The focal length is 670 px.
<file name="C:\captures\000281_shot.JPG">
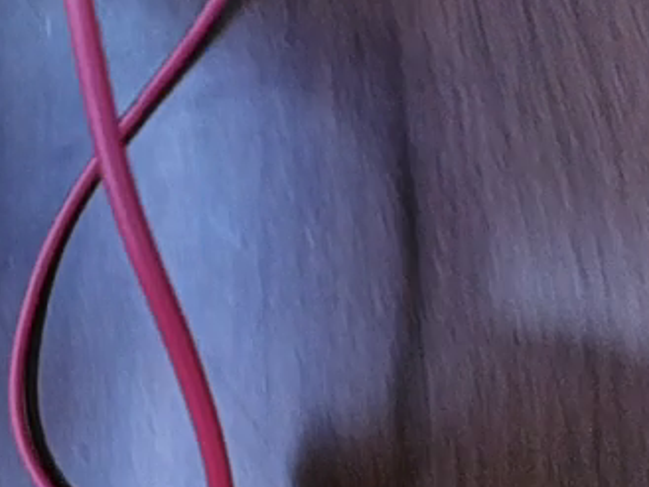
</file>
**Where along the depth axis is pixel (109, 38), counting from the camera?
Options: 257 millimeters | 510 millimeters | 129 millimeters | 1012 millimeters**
129 millimeters

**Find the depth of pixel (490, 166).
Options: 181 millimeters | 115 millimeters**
115 millimeters

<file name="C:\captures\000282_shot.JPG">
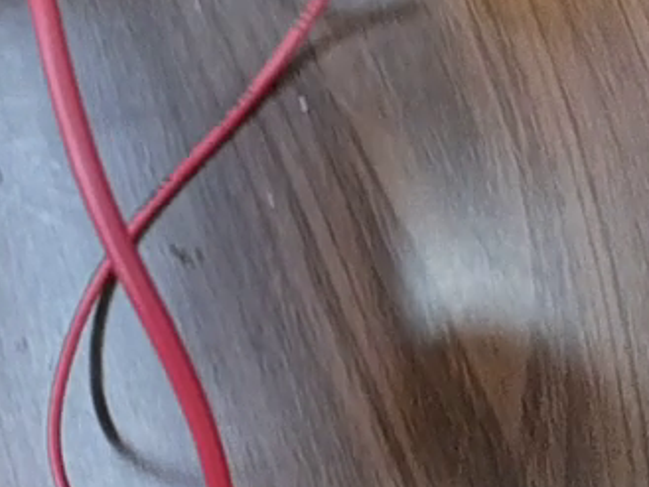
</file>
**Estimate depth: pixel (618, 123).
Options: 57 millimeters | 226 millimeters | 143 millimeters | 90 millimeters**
143 millimeters

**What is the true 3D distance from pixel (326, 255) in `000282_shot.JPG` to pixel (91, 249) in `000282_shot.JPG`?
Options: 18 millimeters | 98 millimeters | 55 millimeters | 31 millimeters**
55 millimeters

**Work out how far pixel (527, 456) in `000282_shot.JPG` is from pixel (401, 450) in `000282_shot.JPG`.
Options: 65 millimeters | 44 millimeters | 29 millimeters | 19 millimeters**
29 millimeters

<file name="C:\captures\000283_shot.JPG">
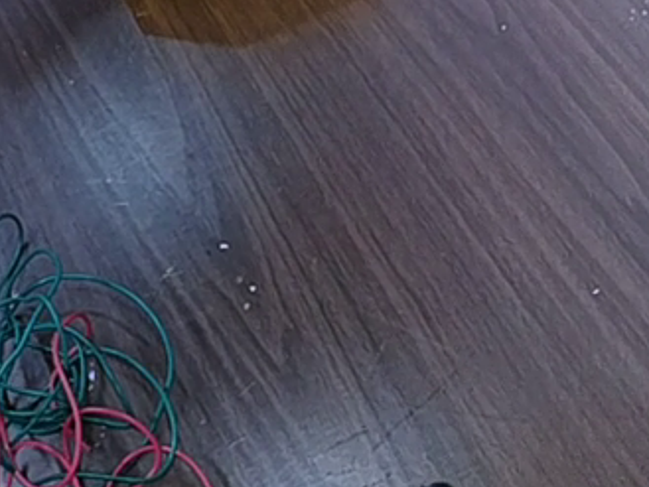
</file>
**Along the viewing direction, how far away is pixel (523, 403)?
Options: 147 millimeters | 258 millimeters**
258 millimeters

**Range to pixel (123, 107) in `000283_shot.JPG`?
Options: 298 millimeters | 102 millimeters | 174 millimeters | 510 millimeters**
298 millimeters

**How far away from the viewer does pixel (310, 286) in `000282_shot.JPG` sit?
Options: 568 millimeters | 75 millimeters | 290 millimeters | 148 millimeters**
148 millimeters

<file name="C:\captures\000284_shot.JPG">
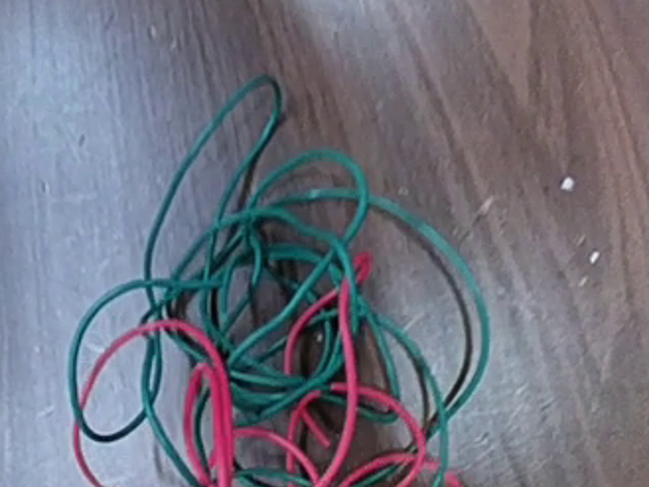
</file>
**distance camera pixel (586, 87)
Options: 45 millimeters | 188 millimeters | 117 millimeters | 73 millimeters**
188 millimeters

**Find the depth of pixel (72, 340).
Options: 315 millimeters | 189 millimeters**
189 millimeters

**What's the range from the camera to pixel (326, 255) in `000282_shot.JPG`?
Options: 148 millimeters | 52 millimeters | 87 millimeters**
148 millimeters

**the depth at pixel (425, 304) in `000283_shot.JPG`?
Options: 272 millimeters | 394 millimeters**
272 millimeters

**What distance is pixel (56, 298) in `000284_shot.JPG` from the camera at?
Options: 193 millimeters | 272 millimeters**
193 millimeters

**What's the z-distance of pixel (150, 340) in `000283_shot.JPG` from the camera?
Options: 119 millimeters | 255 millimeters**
255 millimeters

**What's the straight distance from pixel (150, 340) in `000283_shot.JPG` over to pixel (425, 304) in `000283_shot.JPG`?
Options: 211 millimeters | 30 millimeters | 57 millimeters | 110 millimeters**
110 millimeters

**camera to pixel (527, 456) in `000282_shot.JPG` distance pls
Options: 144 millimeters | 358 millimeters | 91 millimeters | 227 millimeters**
144 millimeters

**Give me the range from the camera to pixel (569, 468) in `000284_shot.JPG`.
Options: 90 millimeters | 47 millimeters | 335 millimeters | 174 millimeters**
174 millimeters

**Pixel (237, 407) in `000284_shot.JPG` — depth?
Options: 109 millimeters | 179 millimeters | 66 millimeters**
179 millimeters

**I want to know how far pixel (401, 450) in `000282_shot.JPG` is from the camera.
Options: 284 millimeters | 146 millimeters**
146 millimeters

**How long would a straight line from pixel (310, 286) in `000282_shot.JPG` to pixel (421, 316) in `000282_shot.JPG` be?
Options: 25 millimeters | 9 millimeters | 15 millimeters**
25 millimeters

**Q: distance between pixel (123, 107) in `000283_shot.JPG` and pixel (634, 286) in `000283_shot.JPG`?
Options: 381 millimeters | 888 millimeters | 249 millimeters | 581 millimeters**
249 millimeters

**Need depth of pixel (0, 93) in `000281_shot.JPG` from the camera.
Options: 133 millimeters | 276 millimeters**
133 millimeters

